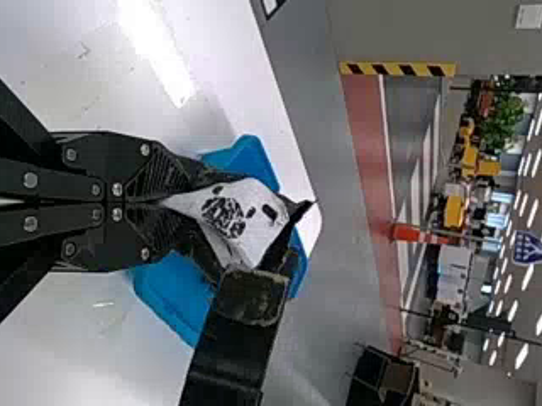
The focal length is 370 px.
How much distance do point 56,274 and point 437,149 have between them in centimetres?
852.3

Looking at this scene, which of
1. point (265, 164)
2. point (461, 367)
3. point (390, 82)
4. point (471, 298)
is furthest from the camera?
point (471, 298)

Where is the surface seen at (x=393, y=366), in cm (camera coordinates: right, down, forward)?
(147.0, 196.0, 425.5)

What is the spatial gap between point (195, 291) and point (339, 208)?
2850 millimetres

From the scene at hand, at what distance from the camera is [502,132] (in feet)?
31.955

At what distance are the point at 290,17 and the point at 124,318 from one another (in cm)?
197.3

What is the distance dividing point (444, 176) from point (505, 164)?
2.257m

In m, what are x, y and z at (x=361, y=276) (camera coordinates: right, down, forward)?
(1.073, 0.872, 4.251)

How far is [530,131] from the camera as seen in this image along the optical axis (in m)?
9.435

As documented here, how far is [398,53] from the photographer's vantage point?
7.618ft

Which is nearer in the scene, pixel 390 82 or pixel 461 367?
pixel 390 82

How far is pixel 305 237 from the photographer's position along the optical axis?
818 mm

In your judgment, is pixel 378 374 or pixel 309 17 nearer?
pixel 309 17

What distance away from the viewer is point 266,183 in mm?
534

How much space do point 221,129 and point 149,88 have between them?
126 mm

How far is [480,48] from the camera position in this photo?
2.050 meters

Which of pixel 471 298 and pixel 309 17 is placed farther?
pixel 471 298

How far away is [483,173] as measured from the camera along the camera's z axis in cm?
962.9

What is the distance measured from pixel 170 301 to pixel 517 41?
2348 millimetres

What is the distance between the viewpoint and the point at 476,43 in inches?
80.30

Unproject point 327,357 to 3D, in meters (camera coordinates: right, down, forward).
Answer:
(0.578, 1.572, 3.669)

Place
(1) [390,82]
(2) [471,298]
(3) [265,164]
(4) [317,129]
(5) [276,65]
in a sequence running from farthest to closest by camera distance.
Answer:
1. (2) [471,298]
2. (1) [390,82]
3. (4) [317,129]
4. (5) [276,65]
5. (3) [265,164]

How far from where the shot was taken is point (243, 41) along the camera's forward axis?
53.2 centimetres
